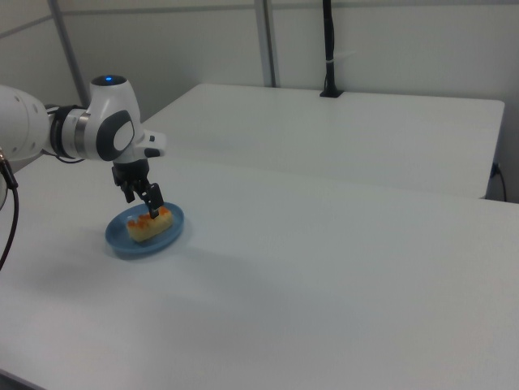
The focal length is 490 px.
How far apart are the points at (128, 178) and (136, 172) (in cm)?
2.3
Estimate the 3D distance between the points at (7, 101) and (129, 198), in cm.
56.4
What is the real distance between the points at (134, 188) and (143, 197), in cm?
3.0
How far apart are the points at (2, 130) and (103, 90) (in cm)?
31.9
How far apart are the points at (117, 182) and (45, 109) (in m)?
0.457
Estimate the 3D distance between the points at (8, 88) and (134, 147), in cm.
36.1
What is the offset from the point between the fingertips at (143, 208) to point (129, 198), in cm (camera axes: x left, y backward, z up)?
3.7, -1.2, 2.4
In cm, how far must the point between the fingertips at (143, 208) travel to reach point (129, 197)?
4.6
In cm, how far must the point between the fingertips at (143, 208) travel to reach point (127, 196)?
4.9
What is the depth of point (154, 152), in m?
1.068
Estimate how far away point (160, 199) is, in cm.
113.7
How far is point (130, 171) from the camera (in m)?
1.091
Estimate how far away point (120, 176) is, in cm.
110.7
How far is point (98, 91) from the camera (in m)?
0.959
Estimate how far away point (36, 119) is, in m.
0.719
